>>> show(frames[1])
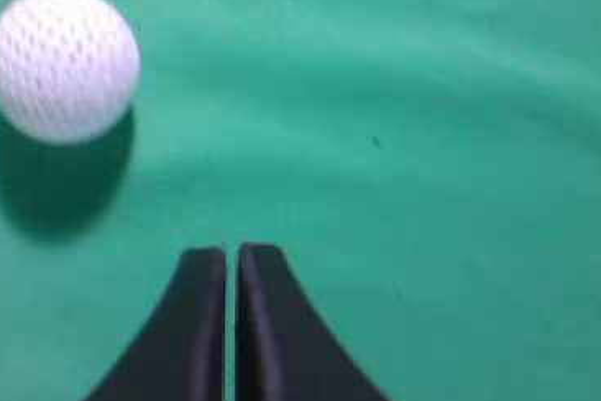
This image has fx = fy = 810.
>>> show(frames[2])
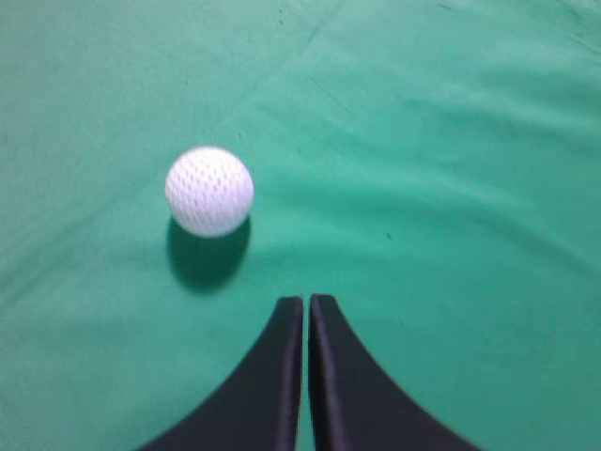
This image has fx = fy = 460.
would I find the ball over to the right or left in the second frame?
left
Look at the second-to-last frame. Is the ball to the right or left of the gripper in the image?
left
